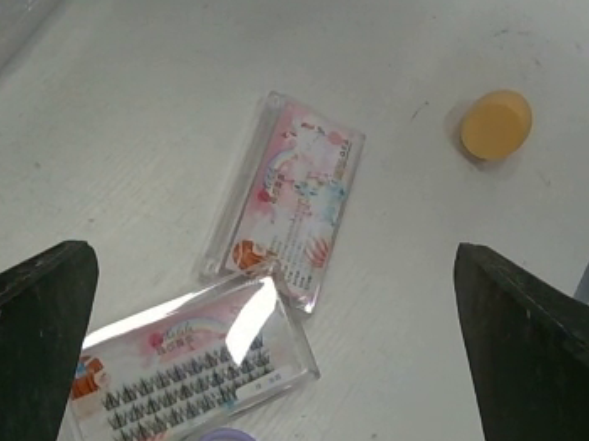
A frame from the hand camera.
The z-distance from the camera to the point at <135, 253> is 33.5 centimeters.
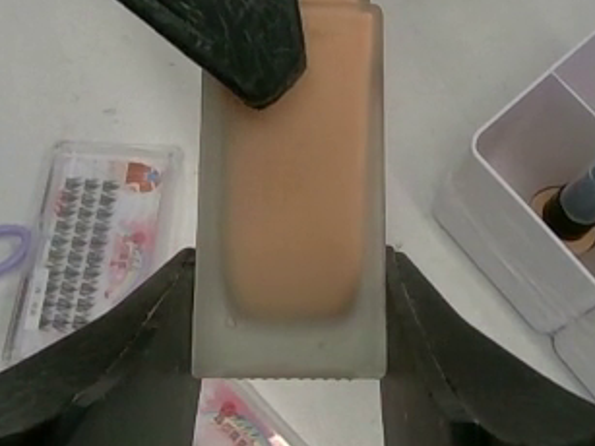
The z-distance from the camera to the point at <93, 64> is 41.8 centimeters.
